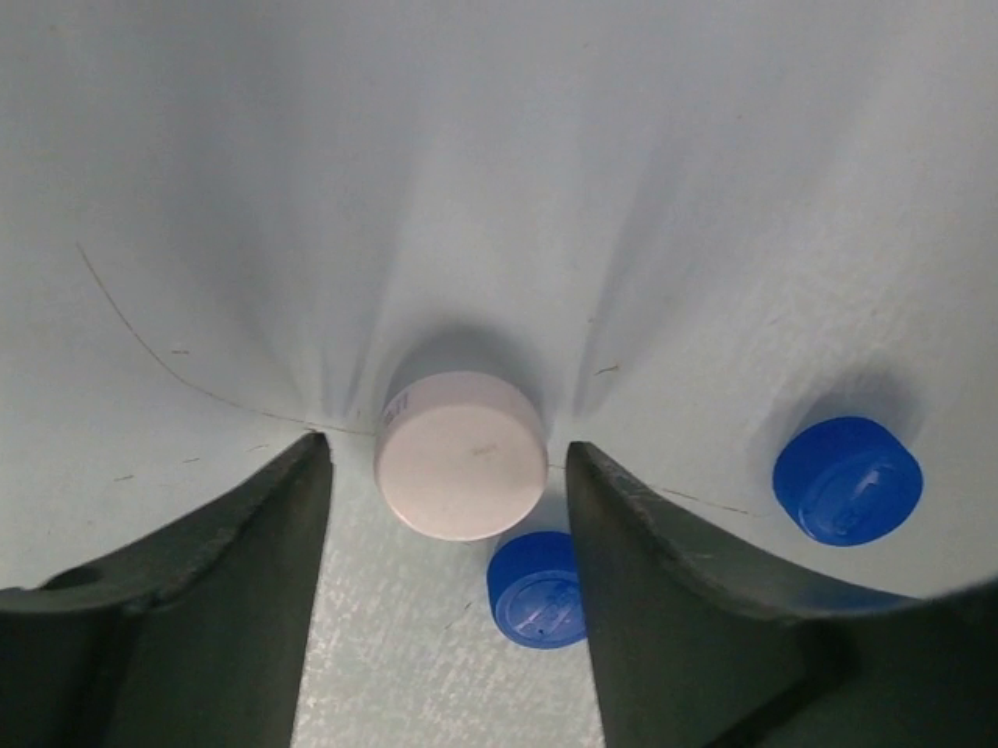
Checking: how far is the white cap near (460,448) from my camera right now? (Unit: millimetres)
approximately 148 millimetres
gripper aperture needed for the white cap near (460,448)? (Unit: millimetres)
approximately 38 millimetres
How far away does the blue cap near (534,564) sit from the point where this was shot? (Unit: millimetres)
approximately 166 millimetres
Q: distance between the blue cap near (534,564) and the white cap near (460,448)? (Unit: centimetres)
approximately 4.0 centimetres
